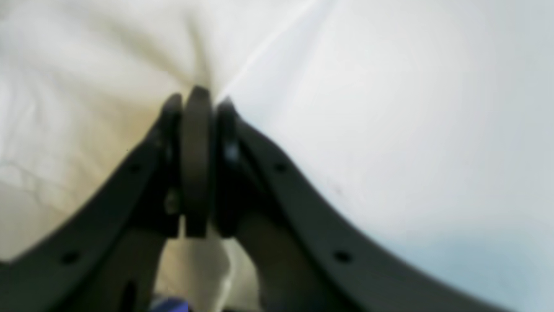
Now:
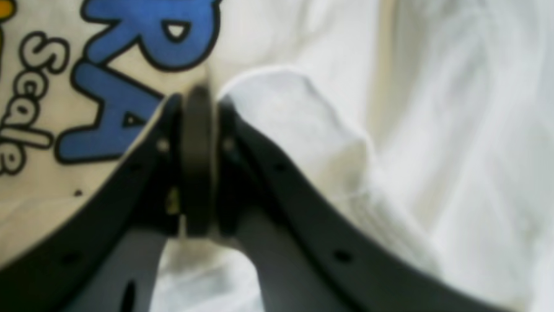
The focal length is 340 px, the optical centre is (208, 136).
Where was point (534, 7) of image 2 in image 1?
out of view
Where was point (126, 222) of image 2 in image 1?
on the gripper
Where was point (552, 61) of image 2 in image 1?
out of view
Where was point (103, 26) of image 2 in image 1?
out of view
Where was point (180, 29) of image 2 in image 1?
out of view
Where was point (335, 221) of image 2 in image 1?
on the gripper
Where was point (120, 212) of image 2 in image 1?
on the gripper
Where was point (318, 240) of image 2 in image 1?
on the gripper
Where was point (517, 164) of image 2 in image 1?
out of view
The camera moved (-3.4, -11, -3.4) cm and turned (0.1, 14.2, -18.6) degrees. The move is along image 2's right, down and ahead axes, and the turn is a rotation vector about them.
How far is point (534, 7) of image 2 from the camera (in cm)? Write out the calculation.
Same point in image 1: out of view, so can't triangulate
Depth ≈ 13.5 cm
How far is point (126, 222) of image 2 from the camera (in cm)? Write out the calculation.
Same point in image 1: it moves with the camera, so can't triangulate
Depth ≈ 6.8 cm
